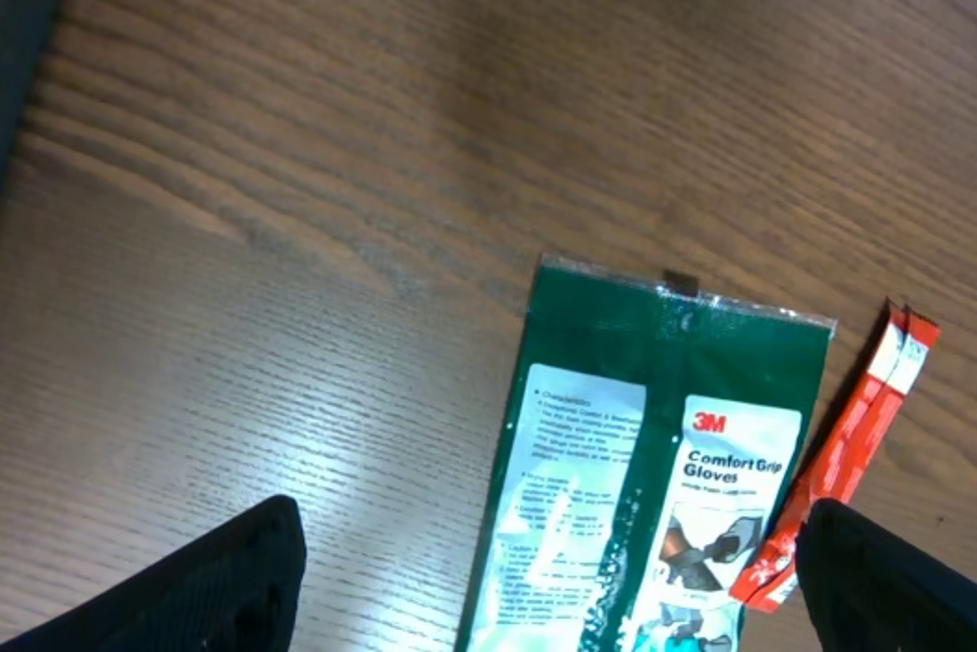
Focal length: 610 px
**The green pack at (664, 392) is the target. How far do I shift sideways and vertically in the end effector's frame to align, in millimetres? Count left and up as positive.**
(-50, -69)

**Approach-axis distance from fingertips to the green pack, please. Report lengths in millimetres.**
146

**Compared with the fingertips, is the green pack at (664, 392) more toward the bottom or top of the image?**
top

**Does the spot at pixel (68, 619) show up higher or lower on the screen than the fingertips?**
lower

